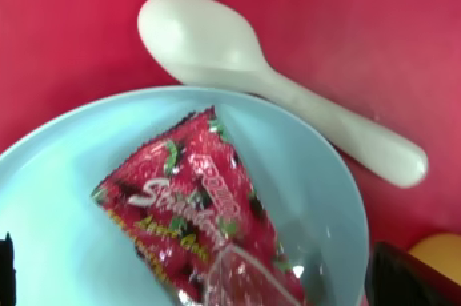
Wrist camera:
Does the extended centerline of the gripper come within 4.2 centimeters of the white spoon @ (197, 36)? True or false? True.
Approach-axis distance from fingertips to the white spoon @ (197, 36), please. 8.9 centimeters.
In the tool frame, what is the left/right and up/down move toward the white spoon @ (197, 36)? 0.2 centimeters to the right, 2.5 centimeters up.
